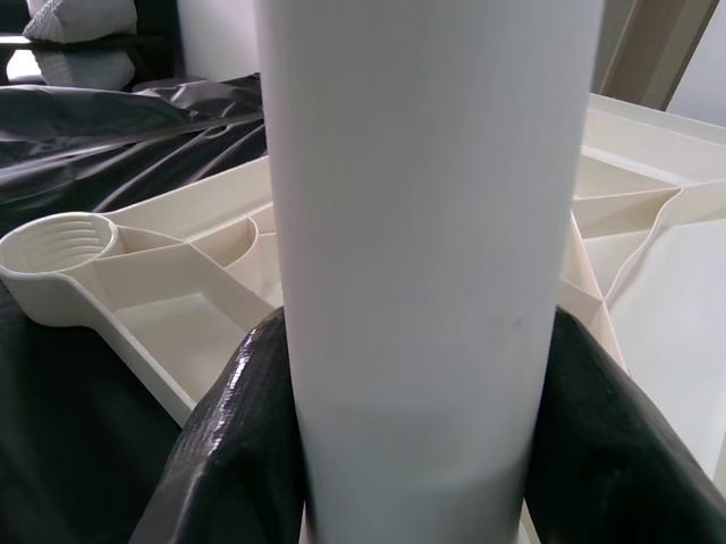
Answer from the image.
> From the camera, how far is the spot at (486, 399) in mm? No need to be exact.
57 mm
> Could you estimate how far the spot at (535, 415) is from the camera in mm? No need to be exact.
64 mm
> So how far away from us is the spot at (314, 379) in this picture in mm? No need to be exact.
60 mm
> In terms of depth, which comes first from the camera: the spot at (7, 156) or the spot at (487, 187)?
The spot at (487, 187)
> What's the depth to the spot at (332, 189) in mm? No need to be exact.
54 mm
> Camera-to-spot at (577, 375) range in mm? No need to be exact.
61 mm
